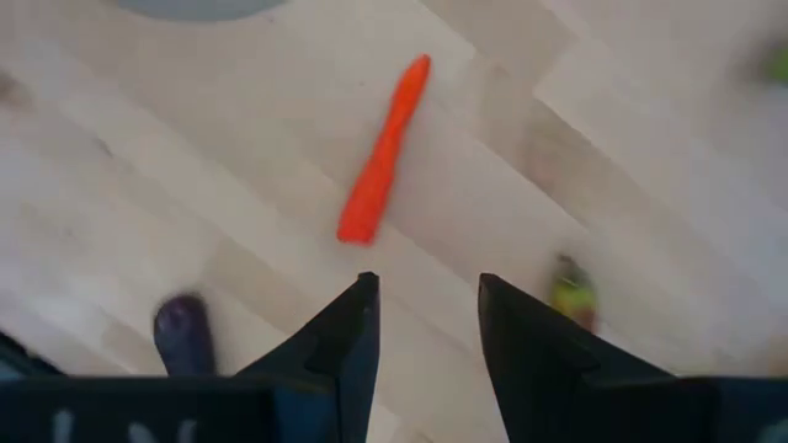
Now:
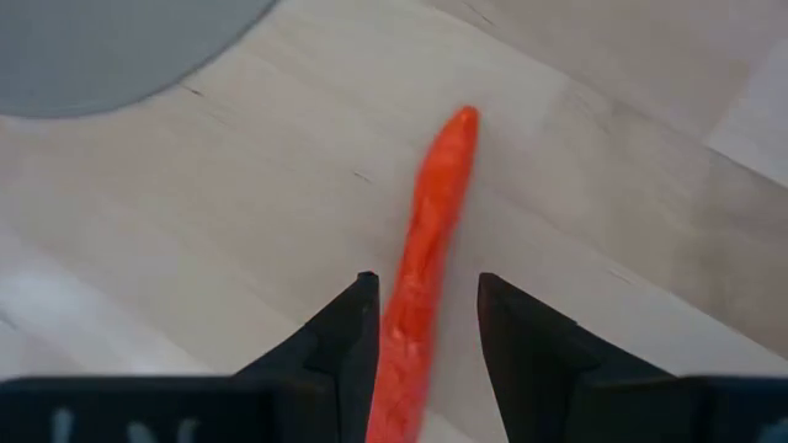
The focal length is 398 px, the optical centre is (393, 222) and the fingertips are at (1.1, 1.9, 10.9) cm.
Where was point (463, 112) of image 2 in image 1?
[423, 57]
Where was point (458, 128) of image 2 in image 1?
[419, 65]
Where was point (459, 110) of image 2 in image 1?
[421, 55]
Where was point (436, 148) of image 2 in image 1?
[407, 73]
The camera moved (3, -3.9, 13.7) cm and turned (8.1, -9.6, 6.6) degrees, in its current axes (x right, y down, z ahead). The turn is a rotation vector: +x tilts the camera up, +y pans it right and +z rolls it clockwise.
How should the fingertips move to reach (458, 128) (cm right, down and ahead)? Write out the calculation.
Same point in image 1: (419, 65)
Lens distortion: small, but the shift is too small to rely on once the turn is undone
Depth ~ 13.6 cm
Right of the camera = (x - centre x) * depth / focal length = (458 - 393) * 13.6 / 398 = 2.2 cm
Down from the camera = (y - centre y) * depth / focal length = (128 - 222) * 13.6 / 398 = -3.2 cm
From the fingertips = (right, down, depth) - fingertips = (2.2, -3.2, 13.6) - (1.1, 1.9, 10.9) = (1.1, -5.1, 2.7) cm
Between the fingers? no
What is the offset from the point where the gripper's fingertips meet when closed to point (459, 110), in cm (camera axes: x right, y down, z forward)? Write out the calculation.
Same point in image 1: (421, 55)
Lens distortion: small, but the shift is too small to rely on once the turn is undone
Depth ~ 13.8 cm
Right of the camera = (x - centre x) * depth / focal length = (459 - 393) * 13.8 / 398 = 2.3 cm
Down from the camera = (y - centre y) * depth / focal length = (110 - 222) * 13.8 / 398 = -3.9 cm
From the fingertips = (right, down, depth) - fingertips = (2.3, -3.9, 13.8) - (1.1, 1.9, 10.9) = (1.2, -5.8, 2.9) cm
Between the fingers? no
